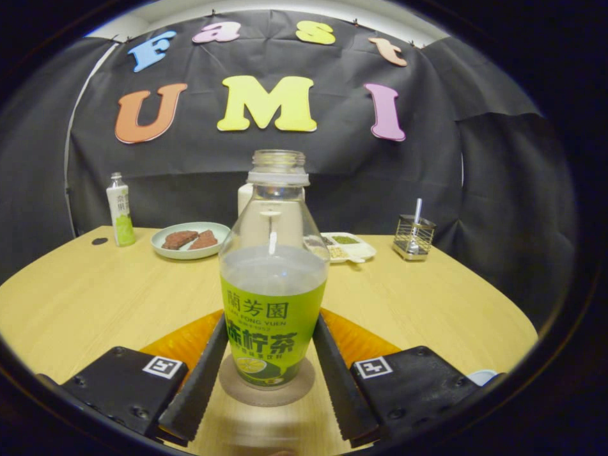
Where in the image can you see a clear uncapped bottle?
[273,278]

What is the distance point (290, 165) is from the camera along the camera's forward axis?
0.326ft

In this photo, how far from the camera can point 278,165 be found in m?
0.098

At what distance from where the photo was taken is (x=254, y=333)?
0.309 feet

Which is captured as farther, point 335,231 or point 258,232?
point 335,231

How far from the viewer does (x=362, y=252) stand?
45.1 cm

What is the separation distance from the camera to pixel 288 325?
3.72 inches

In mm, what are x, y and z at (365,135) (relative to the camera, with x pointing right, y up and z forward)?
(230, 372, 642)

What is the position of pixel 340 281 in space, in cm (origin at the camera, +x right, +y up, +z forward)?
(6.7, -10.8, 35.1)

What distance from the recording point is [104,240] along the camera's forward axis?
38.4 cm

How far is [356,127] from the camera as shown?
2.062ft

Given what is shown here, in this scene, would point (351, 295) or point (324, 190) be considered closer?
point (351, 295)

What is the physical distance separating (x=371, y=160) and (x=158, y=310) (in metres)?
0.757

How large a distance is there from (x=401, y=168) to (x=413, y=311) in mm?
629

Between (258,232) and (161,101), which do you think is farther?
(161,101)

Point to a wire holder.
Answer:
(414, 236)

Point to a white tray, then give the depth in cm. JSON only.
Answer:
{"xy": [350, 246], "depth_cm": 47.7}

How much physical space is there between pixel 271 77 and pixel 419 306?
0.850 meters

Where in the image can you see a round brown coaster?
[242,388]

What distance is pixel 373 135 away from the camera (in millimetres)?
646

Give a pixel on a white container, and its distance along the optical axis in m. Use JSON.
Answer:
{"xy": [245, 195], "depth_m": 0.340}

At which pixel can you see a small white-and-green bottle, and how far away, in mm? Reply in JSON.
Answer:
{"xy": [121, 211], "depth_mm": 350}

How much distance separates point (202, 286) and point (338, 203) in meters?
0.529
